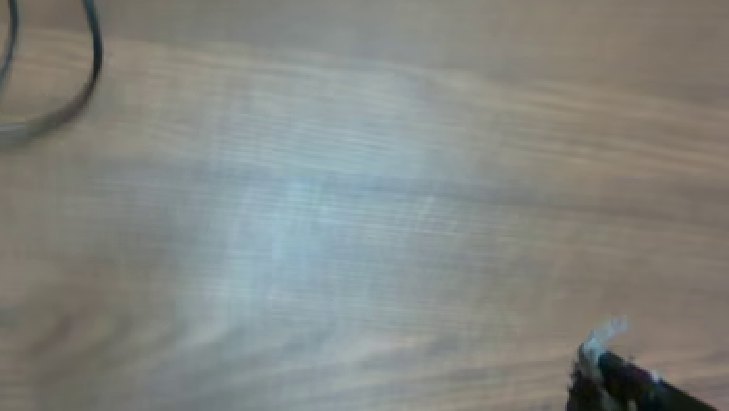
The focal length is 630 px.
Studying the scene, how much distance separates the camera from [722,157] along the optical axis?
45.1 cm

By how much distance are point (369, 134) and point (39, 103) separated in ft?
0.64

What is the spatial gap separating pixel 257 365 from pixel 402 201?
0.13 meters

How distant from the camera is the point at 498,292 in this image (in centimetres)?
39.6

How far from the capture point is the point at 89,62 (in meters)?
0.34

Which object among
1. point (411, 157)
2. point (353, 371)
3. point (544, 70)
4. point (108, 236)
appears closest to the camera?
point (108, 236)

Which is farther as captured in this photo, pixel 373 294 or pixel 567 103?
pixel 567 103

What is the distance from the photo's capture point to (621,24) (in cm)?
44.4

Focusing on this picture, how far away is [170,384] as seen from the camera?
339 millimetres

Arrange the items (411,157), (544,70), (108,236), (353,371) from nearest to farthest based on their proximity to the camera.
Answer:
(108,236), (353,371), (411,157), (544,70)

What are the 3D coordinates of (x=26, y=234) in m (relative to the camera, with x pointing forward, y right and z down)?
(0.326, -0.187, 0.017)

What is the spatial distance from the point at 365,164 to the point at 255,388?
0.14 m

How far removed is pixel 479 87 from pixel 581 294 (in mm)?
142

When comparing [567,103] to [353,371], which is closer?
[353,371]

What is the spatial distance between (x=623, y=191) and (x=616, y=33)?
0.11 m

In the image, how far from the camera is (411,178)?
390mm

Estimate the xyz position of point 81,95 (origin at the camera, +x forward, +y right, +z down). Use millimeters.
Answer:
(342, -164, -63)

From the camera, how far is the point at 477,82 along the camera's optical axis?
41.0 cm

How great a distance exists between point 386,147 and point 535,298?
0.419ft

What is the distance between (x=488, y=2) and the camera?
0.42 metres

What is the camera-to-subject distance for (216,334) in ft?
1.14

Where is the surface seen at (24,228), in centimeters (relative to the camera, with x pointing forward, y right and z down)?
(32.6, -18.8, 1.4)
